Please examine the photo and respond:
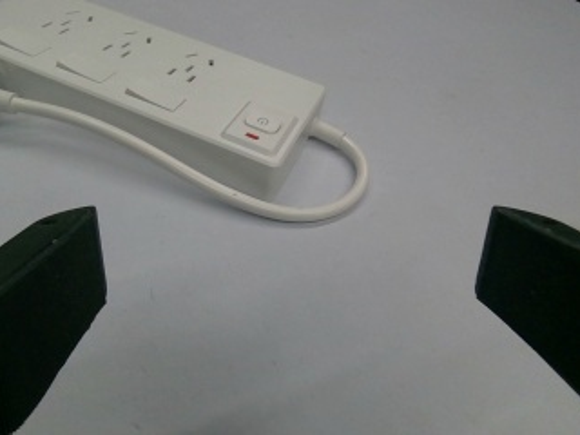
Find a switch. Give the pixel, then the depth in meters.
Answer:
[261, 127], 0.196 meters

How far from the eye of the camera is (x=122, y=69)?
0.210m

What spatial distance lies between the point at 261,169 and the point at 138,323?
0.088 metres

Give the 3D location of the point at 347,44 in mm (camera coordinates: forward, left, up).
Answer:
(338, -48, 148)

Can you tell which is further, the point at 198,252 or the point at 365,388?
the point at 198,252

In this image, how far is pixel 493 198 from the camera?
9.32 inches

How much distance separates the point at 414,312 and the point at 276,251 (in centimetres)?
6.6

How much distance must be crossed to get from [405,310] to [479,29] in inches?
14.49

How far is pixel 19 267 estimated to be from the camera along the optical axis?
64 millimetres

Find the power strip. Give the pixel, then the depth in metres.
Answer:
(133, 86), 0.198 metres

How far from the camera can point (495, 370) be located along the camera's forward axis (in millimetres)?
165

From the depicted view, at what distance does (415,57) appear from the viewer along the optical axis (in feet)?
1.134

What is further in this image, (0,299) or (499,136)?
(499,136)

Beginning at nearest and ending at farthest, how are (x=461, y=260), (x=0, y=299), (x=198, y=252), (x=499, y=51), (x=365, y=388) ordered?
(x=0, y=299), (x=365, y=388), (x=198, y=252), (x=461, y=260), (x=499, y=51)

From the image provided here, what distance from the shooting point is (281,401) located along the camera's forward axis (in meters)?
0.139

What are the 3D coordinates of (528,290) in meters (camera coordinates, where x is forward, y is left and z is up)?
(0.083, -0.048, -0.015)

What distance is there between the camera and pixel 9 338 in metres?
0.060

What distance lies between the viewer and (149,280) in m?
0.158

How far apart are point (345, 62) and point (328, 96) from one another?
0.057 meters
